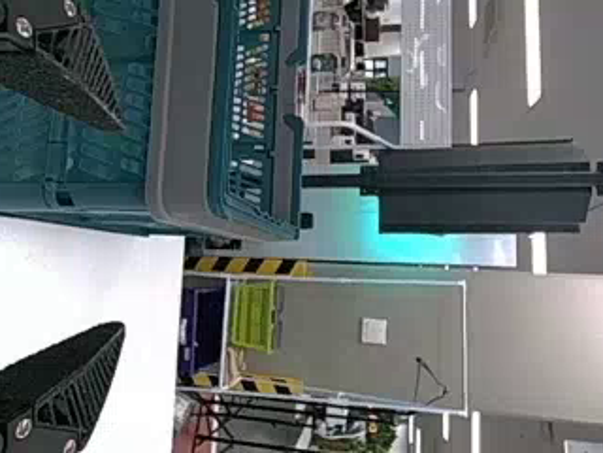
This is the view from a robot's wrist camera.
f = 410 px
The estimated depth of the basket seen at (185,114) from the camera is 11.4 in.
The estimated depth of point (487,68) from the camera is 199.6 in.
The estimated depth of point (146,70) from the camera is 12.2 in.
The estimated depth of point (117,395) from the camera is 22.3 in.
